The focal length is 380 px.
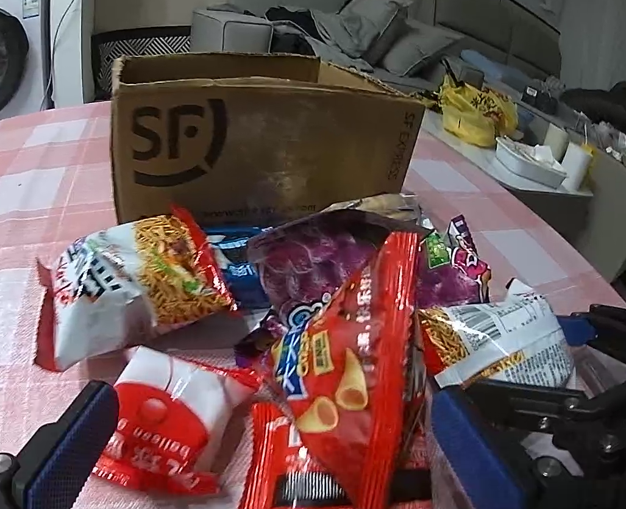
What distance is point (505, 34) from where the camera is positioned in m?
3.105

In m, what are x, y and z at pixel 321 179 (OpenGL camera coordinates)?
(0.008, 0.062, -0.307)

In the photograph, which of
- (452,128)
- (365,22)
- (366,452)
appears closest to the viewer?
(366,452)

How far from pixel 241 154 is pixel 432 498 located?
0.803 feet

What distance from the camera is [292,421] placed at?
16.6 centimetres

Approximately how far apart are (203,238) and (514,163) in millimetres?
1204

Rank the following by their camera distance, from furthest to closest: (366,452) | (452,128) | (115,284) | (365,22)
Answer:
(365,22) → (452,128) → (115,284) → (366,452)

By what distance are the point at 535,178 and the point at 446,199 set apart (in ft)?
3.137

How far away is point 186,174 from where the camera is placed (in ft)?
0.833

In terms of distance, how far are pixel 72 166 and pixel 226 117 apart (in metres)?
0.251

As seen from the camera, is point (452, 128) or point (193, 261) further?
point (452, 128)

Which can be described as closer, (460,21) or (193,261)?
(193,261)

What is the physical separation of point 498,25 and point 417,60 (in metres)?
1.701

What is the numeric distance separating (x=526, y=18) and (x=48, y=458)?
4785 mm

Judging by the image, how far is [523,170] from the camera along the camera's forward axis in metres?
1.120

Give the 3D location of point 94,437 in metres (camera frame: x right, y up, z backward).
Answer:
(-0.059, -0.050, -0.082)

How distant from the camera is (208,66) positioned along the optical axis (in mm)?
385

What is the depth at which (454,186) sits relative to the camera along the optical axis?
0.484 metres

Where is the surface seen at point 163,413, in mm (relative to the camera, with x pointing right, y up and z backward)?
(-66, -71, -149)

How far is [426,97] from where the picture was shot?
155.8 cm

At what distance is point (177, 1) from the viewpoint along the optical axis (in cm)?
217.9

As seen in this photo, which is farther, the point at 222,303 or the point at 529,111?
the point at 529,111

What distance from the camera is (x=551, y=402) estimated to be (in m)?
0.094
